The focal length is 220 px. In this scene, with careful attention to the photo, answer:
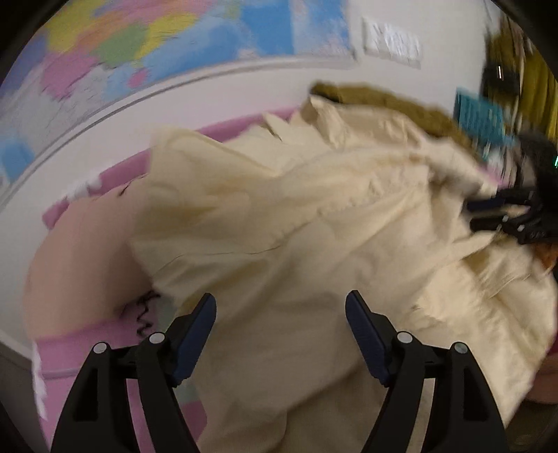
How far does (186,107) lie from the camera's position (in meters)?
0.288

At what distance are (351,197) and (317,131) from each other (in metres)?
0.185

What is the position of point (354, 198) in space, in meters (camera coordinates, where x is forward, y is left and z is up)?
(0.192, -0.072, 0.038)

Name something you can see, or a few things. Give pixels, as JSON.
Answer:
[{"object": "peach cloth", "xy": [80, 251]}]

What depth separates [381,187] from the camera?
0.651 feet

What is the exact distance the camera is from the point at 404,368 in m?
0.051

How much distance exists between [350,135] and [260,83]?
18.3 centimetres

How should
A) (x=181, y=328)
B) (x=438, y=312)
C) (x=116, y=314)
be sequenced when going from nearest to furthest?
(x=181, y=328) → (x=438, y=312) → (x=116, y=314)

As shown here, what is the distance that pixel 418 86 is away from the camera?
1.342 ft

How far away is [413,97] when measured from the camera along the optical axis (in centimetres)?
43.3

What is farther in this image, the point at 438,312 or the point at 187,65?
the point at 187,65

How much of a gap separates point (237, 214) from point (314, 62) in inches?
14.01

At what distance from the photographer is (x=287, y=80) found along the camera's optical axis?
32.1 cm

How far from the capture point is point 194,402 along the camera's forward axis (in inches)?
5.02

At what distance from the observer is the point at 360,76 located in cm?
35.5

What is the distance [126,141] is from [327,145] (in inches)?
13.25

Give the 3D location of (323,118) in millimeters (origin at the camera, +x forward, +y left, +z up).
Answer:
(314, -75, 198)

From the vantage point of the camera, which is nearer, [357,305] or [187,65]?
[357,305]
